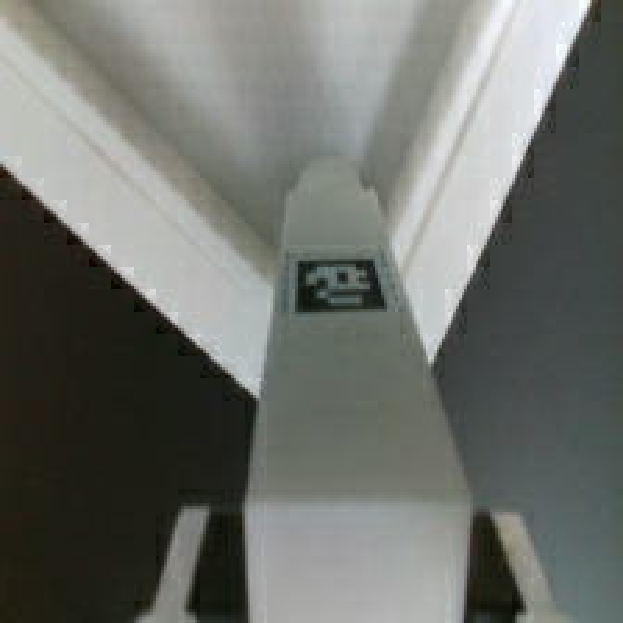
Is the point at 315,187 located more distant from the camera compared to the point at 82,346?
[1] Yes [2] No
2

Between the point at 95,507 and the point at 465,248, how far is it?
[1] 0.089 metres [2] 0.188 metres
2

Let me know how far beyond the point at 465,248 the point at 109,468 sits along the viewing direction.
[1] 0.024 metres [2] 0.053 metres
2

